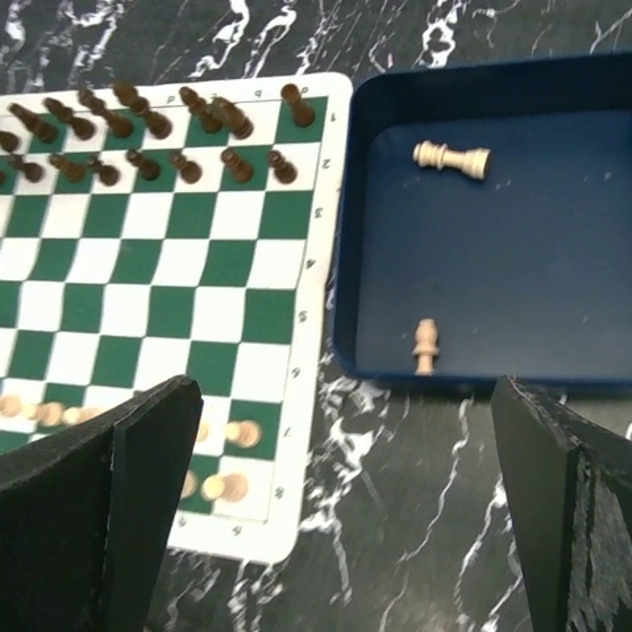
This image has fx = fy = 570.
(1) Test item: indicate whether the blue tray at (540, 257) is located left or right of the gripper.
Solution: Right, judging by the image.
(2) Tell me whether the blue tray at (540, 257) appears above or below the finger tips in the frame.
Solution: In the frame, the blue tray at (540, 257) is above the finger tips.
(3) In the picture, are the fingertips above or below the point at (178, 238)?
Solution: In the picture, the fingertips are below the point at (178, 238).
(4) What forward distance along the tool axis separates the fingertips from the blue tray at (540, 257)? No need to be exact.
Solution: About 17 centimetres along the axis.
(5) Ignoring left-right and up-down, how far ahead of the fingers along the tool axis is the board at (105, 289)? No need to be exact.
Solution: 20 centimetres in the pointing direction.
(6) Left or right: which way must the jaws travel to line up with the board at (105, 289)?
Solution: It's left for the board at (105, 289).
